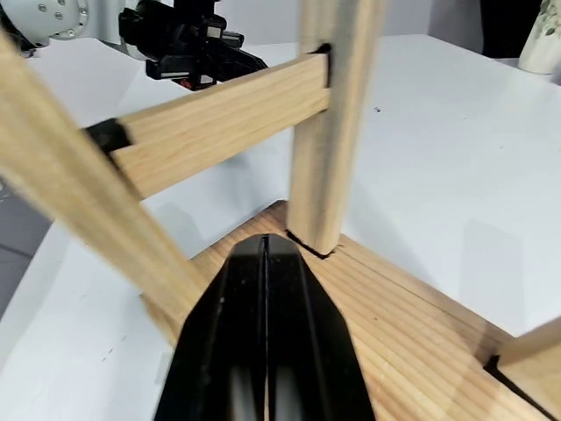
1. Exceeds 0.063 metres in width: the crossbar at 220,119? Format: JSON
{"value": false}
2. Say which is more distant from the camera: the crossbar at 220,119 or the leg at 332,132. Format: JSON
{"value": "leg"}
